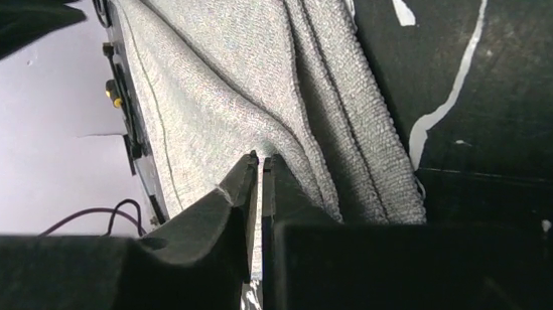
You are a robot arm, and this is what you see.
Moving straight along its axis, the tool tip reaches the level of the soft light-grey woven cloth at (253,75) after 2.4 cm.
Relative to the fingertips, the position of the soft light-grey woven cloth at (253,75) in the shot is higher.
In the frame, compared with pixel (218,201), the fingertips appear higher.
